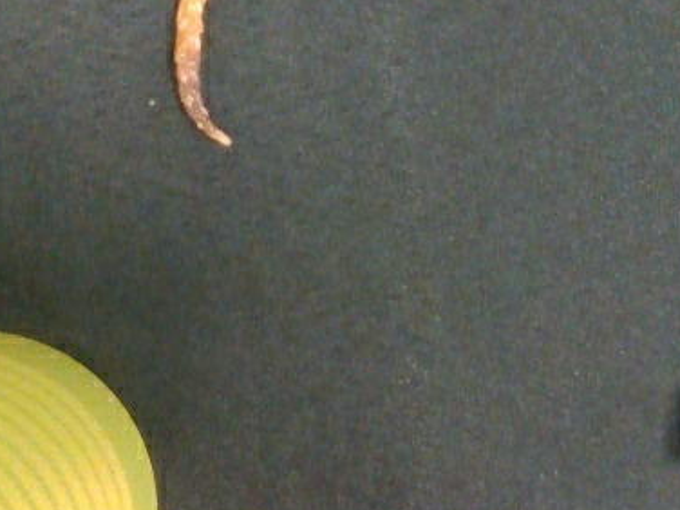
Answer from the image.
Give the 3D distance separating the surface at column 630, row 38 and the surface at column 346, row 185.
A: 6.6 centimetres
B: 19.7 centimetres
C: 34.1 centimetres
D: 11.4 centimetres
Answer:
A: 6.6 centimetres
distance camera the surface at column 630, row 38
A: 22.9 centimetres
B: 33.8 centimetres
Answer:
A: 22.9 centimetres
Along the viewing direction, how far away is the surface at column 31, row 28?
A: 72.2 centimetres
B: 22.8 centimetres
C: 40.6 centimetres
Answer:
B: 22.8 centimetres
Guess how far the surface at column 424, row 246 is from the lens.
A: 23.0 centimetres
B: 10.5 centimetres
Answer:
A: 23.0 centimetres
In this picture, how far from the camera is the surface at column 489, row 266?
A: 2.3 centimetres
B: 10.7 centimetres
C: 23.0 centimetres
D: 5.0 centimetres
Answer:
C: 23.0 centimetres
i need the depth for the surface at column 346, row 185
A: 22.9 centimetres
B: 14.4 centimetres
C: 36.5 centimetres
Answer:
A: 22.9 centimetres
